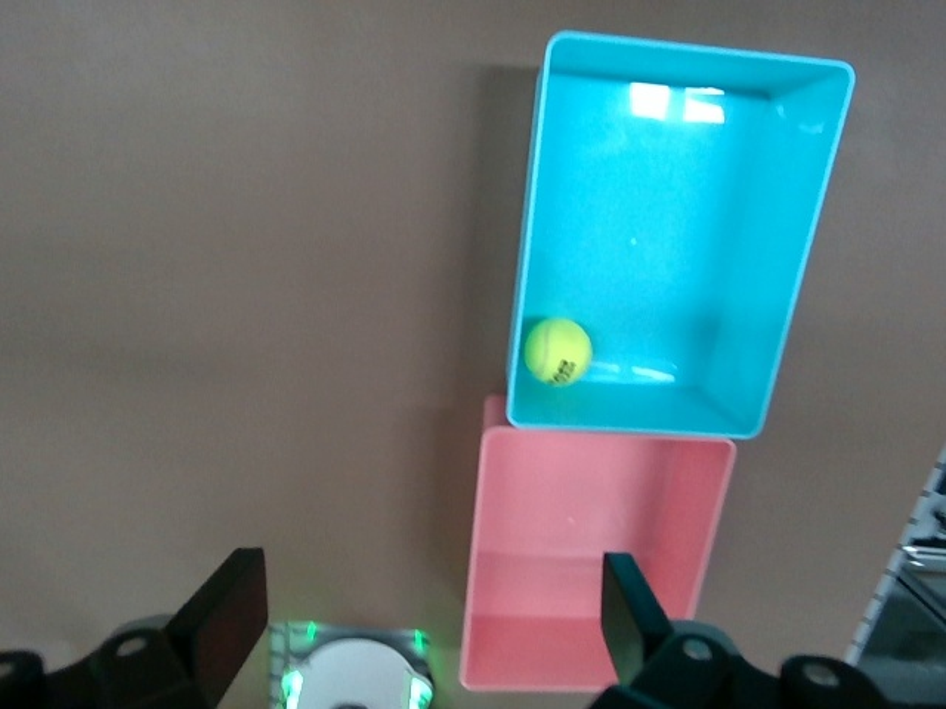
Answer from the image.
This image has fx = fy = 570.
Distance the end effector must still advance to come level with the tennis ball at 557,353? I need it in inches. 15.0 in
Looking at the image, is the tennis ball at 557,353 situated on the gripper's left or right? right
